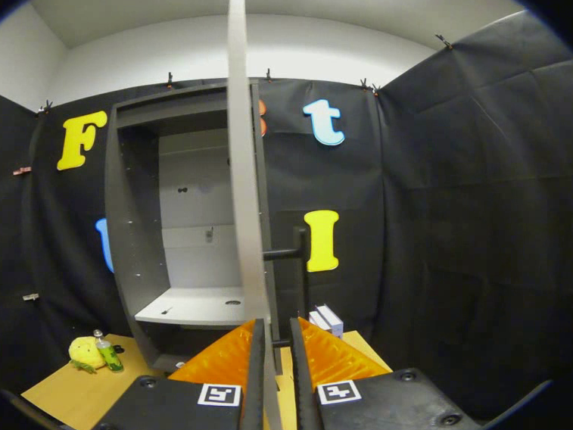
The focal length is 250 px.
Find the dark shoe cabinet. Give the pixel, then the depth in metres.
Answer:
(133, 235), 0.576 metres

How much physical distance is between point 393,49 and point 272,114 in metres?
1.094

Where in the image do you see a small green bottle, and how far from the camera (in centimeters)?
(110,356), 49.3 centimeters

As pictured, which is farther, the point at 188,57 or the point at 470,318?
the point at 188,57

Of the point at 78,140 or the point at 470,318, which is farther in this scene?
the point at 78,140

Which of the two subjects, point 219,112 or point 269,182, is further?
point 269,182

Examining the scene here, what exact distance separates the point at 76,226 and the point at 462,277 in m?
1.500

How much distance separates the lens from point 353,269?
1.057m

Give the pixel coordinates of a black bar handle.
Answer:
[303, 266]

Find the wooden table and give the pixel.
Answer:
[79, 397]

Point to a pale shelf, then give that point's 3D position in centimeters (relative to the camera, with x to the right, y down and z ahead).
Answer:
(196,306), at (-23.5, 28.0, 58.4)

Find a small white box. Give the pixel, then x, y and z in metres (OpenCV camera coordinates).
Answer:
(330, 319), at (0.118, 0.315, 0.592)

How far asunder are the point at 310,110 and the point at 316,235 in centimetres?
65.1

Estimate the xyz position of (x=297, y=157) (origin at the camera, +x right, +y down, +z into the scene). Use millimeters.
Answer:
(47, -282, 1028)

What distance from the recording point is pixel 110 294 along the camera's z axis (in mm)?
777

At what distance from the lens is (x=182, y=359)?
21.34 inches

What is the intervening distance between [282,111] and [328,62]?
1.622 feet

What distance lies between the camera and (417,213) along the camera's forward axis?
2.994 feet

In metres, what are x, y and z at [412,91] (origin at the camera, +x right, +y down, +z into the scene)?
(0.554, -0.613, 0.850)

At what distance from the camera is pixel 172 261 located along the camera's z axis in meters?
0.767

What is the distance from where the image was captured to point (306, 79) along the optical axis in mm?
1073

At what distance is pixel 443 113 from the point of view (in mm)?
726

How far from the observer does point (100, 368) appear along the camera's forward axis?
48.4cm
